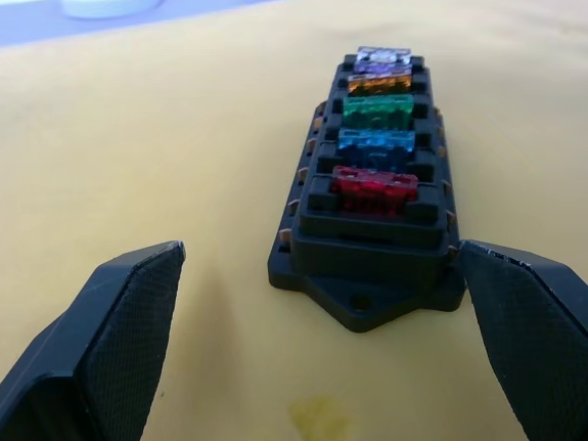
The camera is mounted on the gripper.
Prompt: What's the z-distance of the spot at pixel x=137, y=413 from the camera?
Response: 7.1 cm

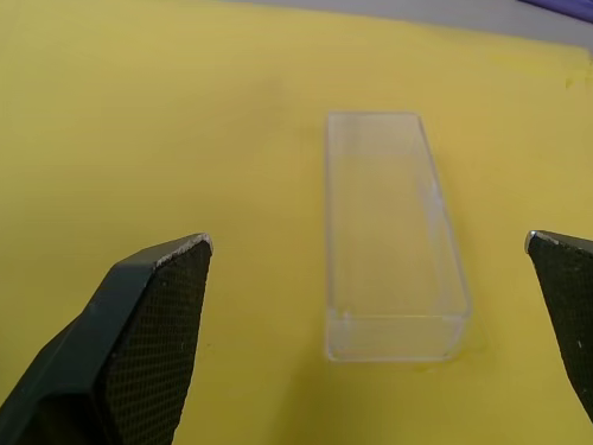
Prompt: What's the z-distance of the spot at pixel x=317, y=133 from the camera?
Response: 20.4 cm

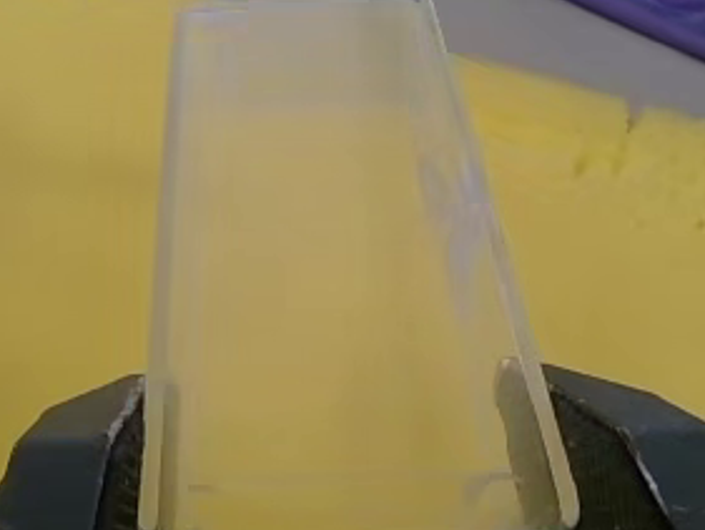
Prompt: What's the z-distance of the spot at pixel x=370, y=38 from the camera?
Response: 14.6 cm

